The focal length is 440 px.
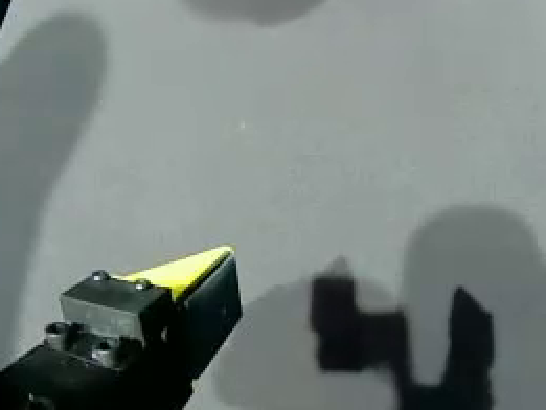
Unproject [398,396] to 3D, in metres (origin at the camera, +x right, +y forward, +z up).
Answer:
(0.056, 0.205, -0.100)

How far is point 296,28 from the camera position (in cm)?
25.9

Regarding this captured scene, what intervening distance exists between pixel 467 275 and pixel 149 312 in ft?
0.57

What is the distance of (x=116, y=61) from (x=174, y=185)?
105 millimetres

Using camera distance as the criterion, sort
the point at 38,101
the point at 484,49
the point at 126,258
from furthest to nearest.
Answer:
the point at 38,101
the point at 126,258
the point at 484,49

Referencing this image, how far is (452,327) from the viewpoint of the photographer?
0.671ft

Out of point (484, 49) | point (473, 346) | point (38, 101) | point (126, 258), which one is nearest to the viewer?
point (473, 346)

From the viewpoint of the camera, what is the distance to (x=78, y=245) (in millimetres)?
268

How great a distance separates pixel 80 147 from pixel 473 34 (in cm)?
26.5

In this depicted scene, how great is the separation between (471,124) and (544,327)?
4.67 inches

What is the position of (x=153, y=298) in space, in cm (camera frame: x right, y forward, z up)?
(-2.4, 8.5, -1.9)

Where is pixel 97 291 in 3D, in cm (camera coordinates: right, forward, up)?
(-3.6, 8.5, -1.9)

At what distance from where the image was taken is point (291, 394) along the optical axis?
21.9 cm

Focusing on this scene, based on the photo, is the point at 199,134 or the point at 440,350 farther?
the point at 199,134

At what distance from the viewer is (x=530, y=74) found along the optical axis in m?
0.21

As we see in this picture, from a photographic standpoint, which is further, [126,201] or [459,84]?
[126,201]

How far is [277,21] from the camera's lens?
0.26 meters

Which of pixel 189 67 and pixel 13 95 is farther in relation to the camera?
pixel 13 95

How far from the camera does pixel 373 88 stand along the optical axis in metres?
0.24

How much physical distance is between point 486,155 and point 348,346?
124 millimetres

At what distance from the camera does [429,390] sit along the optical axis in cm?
20.2

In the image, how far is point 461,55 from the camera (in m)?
0.23

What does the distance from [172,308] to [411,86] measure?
0.636 ft
